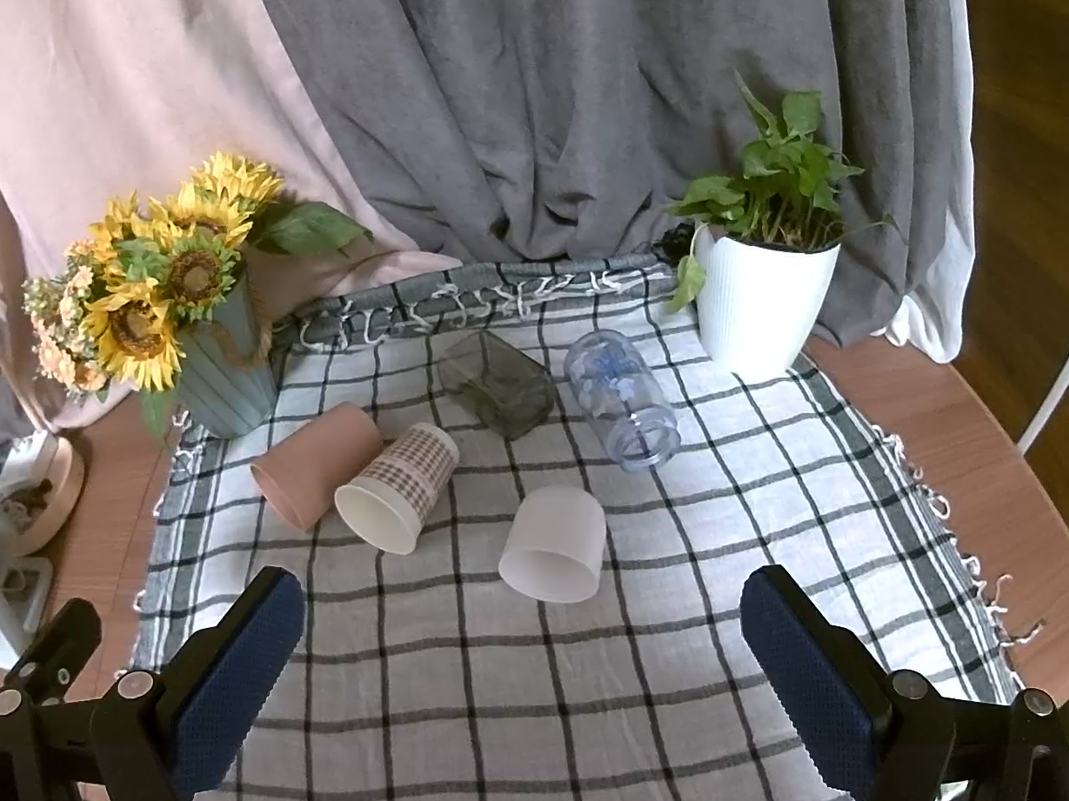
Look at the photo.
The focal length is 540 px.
How far does the checked paper cup at <398, 487> extend at its longest?
A. 16 mm B. 58 mm C. 108 mm D. 31 mm
=> C. 108 mm
is the checked paper cup at <398, 487> thinner than 90 mm across
A. No B. Yes
=> B. Yes
Identify whichever of the pink cup at <318, 463> and the white cup at <555, 542> lies farther from the camera.
A. the white cup B. the pink cup
=> B. the pink cup
The sunflower vase — depth?
A. 569 mm B. 348 mm
=> B. 348 mm
distance the sunflower vase at <201, 316> and the white potted plant at <766, 298>
A. 262 mm B. 147 mm C. 464 mm D. 823 mm
=> C. 464 mm
The checked cloth or the checked paper cup at <398, 487>: which one is nearer the camera?
A. the checked cloth B. the checked paper cup
=> A. the checked cloth
